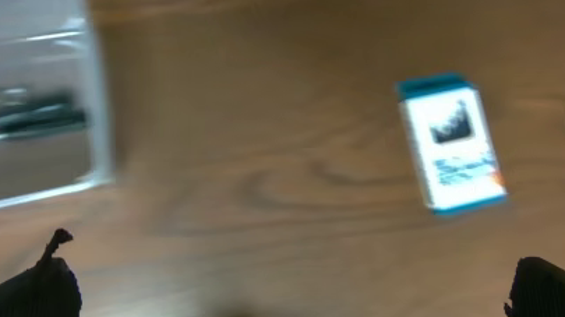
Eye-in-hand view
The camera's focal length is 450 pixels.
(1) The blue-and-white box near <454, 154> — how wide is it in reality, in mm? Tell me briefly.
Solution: The estimated width of the blue-and-white box near <454, 154> is 84mm.
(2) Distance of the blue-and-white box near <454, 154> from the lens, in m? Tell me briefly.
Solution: The estimated depth of the blue-and-white box near <454, 154> from the camera is 0.472m.
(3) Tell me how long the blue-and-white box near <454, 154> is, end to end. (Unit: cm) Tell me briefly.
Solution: The span of the blue-and-white box near <454, 154> along its longest direction is 14.7cm.
